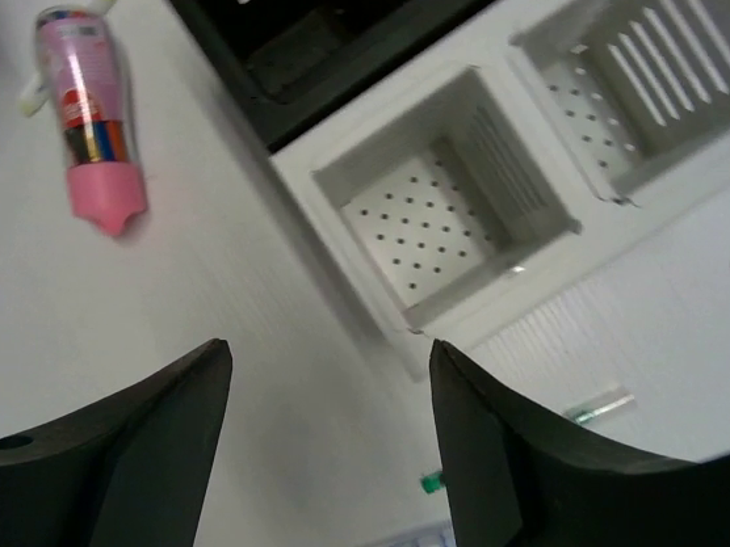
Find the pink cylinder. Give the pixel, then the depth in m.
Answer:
[95,118], 0.304 m

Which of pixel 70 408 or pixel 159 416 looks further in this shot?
pixel 70 408

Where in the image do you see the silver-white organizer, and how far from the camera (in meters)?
(456, 223), 0.304 meters

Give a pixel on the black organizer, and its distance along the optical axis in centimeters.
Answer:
(326, 12), 31.6 centimeters

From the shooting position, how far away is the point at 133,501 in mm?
83

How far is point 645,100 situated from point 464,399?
23.8 centimetres

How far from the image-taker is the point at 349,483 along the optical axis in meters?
0.332

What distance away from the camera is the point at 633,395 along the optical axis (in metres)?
0.321

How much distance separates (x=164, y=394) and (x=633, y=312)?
11.97 inches

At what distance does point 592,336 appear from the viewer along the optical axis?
1.060 ft

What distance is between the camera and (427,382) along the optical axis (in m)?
0.330

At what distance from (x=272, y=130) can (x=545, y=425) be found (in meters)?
0.160

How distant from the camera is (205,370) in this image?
12.4cm

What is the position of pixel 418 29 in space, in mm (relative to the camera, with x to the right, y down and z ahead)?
(20, -94, 202)

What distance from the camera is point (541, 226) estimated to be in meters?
0.236

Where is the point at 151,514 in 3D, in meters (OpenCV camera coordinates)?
(-0.039, 0.044, 0.090)

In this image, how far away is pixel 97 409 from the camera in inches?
3.52

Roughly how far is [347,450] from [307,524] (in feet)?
0.187

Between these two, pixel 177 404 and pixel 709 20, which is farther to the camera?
pixel 709 20
